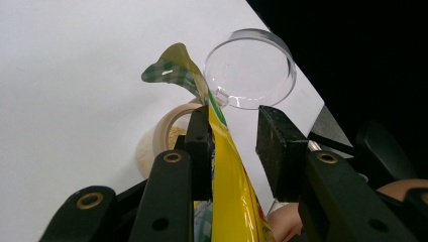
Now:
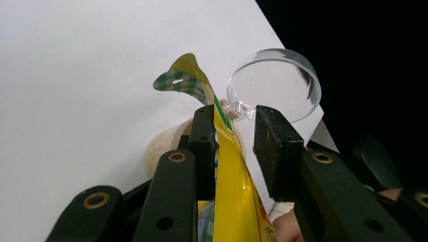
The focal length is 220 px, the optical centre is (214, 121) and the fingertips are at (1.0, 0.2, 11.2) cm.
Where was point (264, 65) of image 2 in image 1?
[240, 44]
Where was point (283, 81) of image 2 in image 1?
[260, 61]
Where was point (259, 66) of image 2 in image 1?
[235, 45]
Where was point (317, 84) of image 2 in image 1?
[293, 64]
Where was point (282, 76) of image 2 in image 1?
[258, 55]
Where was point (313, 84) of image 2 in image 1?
[289, 62]
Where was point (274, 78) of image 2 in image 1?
[251, 60]
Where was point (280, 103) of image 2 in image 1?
[260, 85]
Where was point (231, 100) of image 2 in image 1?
[210, 85]
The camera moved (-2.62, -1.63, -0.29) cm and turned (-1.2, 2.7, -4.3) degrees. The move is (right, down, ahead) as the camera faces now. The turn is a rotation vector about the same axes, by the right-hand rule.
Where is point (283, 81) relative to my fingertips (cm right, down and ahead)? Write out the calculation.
Match in image 1: (260, 61)
Lens distortion: small
Corrected for the turn = (260, 61) rotated by (1.2, -2.7, 4.3) degrees = (254, 60)
Parallax in x = 254 - 283 = -29 px
Pixels from centre = 254 - 214 = 40 px
Depth = (focal length · move right - pixels from centre · move ahead) / parallax = (220 · (-2.62) - 40 · (-0.29)) / (-29) = (-576.4 - (-11.6)) / (-29) = -564.8 / (-29) = 19.5 cm
Right of the camera = (x - centre x) · depth / focal length = (283 - 214) · 19.5 / 220 = 6.1 cm
Down from the camera = (y - centre y) · depth / focal length = (81 - 121) · 19.5 / 220 = -3.5 cm
Offset = (right, down, depth) - fingertips = (6.1, -3.5, 19.5) - (1.0, 0.2, 11.2) = (5.1, -3.7, 8.3) cm
If I closed now, would that point be between the fingertips? no
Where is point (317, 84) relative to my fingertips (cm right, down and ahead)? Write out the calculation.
Match in image 1: (293, 64)
Lens distortion: small
Corrected for the turn = (293, 64) rotated by (1.2, -2.7, 4.3) degrees = (286, 66)
Parallax in x = 286 - 317 = -31 px
Pixels from centre = 286 - 214 = 72 px
Depth = (focal length · move right - pixels from centre · move ahead) / parallax = (220 · (-2.62) - 72 · (-0.29)) / (-31) = (-576.4 - (-20.88)) / (-31) = -555.52 / (-31) = 17.9 cm
Right of the camera = (x - centre x) · depth / focal length = (317 - 214) · 17.9 / 220 = 8.4 cm
Down from the camera = (y - centre y) · depth / focal length = (84 - 121) · 17.9 / 220 = -3.0 cm
Offset = (right, down, depth) - fingertips = (8.4, -3.0, 17.9) - (1.0, 0.2, 11.2) = (7.4, -3.2, 6.7) cm
If I closed now, would that point be between the fingertips? no
